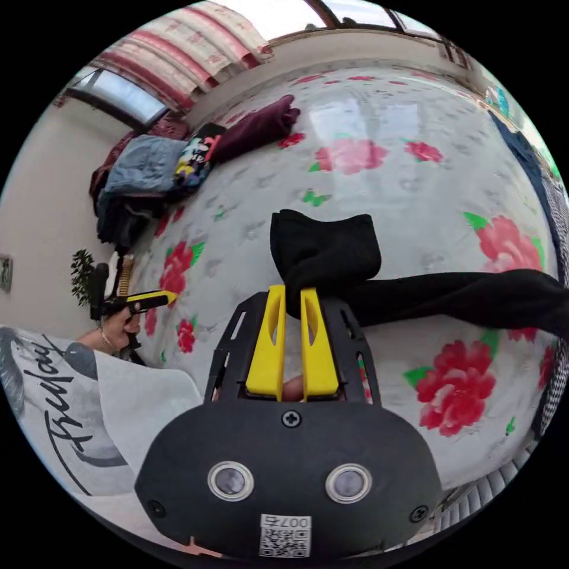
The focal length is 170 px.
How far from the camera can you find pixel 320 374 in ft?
0.207

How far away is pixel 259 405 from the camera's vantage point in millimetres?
48

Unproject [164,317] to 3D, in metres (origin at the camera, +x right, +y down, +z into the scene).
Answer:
(-0.372, 0.088, 0.434)

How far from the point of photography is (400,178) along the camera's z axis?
0.218 meters

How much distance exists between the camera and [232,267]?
1.089 feet

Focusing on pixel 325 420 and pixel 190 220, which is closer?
pixel 325 420

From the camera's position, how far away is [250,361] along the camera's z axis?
0.230ft

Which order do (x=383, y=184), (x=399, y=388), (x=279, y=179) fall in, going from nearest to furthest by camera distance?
(x=399, y=388), (x=383, y=184), (x=279, y=179)

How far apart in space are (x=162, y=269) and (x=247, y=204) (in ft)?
1.332

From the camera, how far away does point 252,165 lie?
0.404 meters

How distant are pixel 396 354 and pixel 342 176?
320mm

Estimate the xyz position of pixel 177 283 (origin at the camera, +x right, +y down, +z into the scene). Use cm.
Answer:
(-31.1, -1.8, 42.7)

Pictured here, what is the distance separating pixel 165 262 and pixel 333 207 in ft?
1.873

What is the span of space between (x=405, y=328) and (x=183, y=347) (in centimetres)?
45.8

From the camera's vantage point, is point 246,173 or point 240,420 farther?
point 246,173

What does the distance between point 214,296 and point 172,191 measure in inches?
22.52

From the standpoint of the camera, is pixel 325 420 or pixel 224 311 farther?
pixel 224 311

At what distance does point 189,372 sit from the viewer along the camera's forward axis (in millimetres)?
331

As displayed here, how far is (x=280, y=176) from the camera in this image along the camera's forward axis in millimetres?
339

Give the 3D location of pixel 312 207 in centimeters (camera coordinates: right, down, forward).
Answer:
(5.1, -15.2, 28.2)

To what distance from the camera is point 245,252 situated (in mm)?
325

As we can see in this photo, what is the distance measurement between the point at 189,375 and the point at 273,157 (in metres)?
0.605

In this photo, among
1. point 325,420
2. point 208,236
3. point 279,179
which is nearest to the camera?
point 325,420
